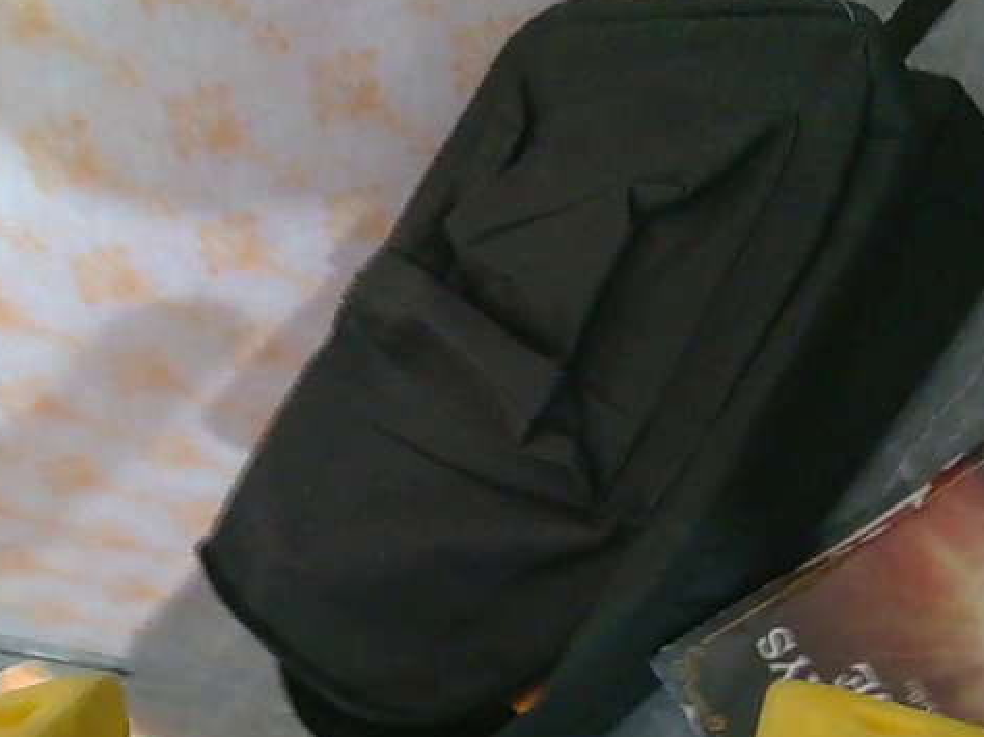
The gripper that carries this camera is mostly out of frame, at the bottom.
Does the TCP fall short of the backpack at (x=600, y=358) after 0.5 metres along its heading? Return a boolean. False
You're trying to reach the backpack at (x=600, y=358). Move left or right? right
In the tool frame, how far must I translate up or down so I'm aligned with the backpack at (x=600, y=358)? Down: 0.064 metres
